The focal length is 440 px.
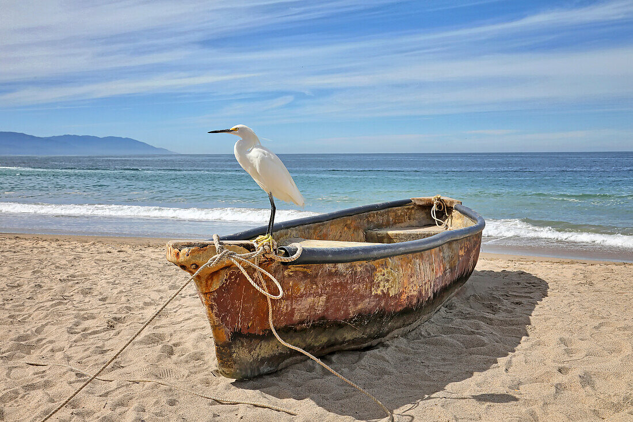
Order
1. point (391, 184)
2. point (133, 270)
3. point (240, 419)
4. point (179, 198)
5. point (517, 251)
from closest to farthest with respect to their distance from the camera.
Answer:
point (240, 419) → point (133, 270) → point (517, 251) → point (179, 198) → point (391, 184)

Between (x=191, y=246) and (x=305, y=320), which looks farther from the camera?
(x=305, y=320)

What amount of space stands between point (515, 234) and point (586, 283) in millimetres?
4329

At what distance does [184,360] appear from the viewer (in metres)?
3.39

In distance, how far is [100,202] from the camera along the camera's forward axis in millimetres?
16109

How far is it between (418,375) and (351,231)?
9.40ft

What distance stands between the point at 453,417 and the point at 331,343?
1.03m

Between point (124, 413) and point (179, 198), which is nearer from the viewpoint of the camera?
point (124, 413)

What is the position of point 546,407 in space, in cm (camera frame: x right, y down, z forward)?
(143, 123, 272)

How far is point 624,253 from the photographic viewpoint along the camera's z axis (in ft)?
26.4

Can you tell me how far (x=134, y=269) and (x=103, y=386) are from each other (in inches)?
134

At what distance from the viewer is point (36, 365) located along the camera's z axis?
326 centimetres

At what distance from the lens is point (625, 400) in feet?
9.12

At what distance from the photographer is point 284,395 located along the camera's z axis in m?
2.84

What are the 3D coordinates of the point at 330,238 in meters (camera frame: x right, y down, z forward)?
(0.17, 0.35, 5.46)

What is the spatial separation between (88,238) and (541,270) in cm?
826

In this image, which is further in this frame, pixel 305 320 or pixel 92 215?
pixel 92 215

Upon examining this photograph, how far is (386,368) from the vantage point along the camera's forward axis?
3.29m

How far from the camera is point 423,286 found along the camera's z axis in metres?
3.86

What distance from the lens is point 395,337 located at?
3.75 m

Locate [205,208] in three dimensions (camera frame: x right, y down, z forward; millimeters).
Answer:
(-3720, -77, 14633)

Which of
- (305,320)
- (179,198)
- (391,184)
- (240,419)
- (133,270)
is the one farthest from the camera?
(391,184)

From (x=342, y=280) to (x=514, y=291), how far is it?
3.17m
